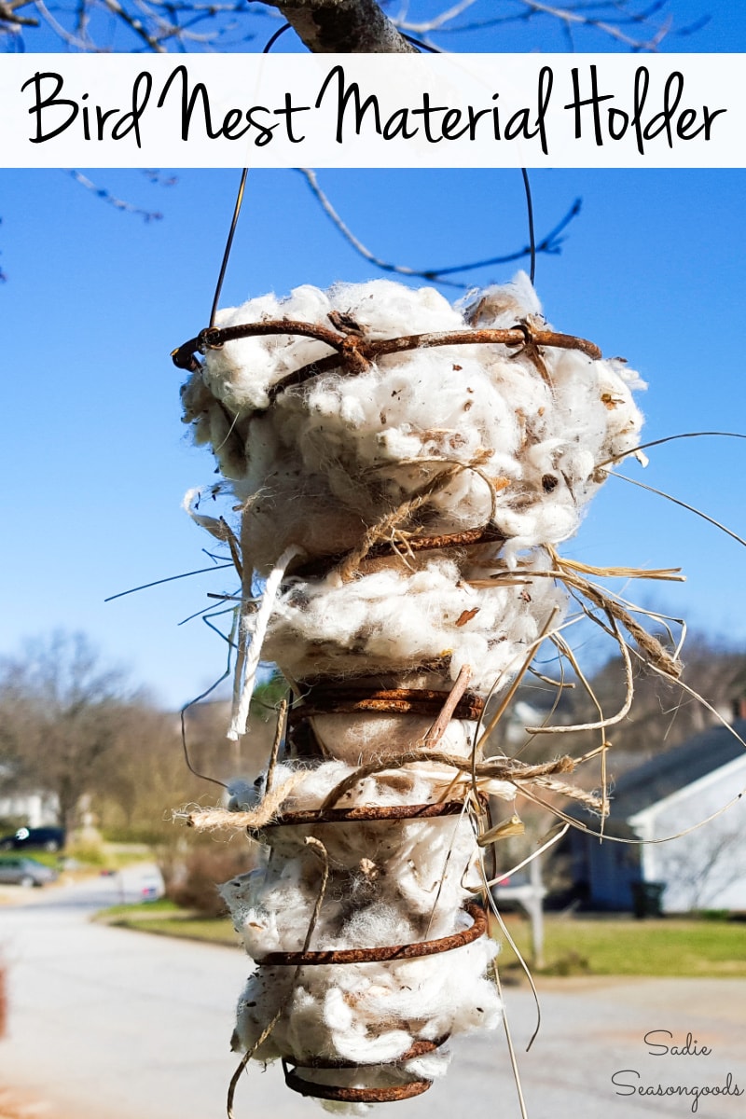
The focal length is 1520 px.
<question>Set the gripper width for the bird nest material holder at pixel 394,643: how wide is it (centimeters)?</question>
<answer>about 10.7 cm</answer>
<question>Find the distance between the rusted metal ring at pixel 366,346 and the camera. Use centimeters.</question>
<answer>about 36.1 cm</answer>
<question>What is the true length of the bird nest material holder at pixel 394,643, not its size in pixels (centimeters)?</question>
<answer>about 19.8 cm</answer>
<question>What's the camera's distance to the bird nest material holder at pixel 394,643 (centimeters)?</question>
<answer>about 36.2 cm</answer>
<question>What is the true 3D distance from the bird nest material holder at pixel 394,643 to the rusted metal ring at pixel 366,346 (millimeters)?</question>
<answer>about 71 mm</answer>
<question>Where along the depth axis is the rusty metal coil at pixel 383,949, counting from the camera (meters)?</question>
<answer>about 0.354 m</answer>
